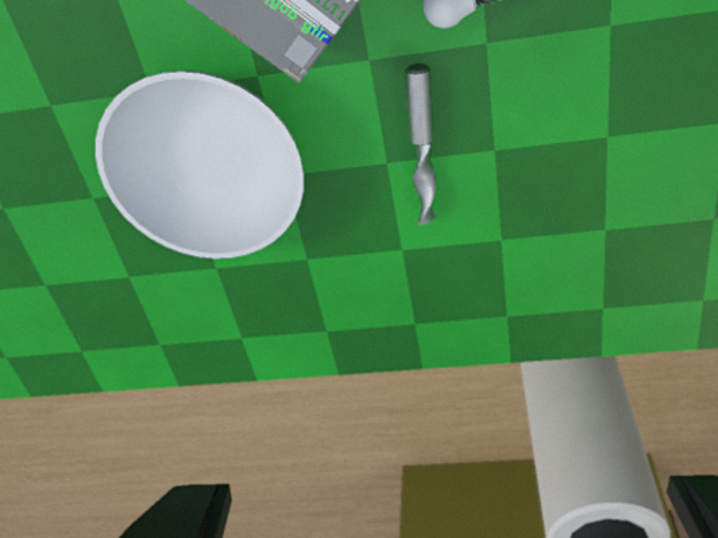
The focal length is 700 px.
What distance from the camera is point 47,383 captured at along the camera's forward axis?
0.502 meters

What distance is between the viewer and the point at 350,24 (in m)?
0.333

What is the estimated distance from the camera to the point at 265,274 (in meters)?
0.427

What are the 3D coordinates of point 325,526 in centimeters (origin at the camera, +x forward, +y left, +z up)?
(208.0, 9.7, -76.2)

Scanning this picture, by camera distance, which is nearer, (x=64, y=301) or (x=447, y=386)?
(x=64, y=301)

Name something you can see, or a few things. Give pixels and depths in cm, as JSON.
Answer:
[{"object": "bowl", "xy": [200, 163], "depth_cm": 38.0}, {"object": "bulb", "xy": [458, 0], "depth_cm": 30.6}]

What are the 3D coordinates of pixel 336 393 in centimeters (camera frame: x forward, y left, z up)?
(174.1, 5.5, -30.8)

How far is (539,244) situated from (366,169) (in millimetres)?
108

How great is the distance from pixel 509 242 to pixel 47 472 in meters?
2.001

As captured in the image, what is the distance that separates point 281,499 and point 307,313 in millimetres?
1710

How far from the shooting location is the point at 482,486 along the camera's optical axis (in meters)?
1.784

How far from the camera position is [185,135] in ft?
1.217

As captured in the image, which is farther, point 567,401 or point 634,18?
point 567,401

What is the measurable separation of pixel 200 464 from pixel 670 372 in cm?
124.6

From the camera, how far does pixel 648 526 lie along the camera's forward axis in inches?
20.08

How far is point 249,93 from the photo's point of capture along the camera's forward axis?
0.325 m

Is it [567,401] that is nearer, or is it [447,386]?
[567,401]

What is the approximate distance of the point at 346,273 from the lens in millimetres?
421
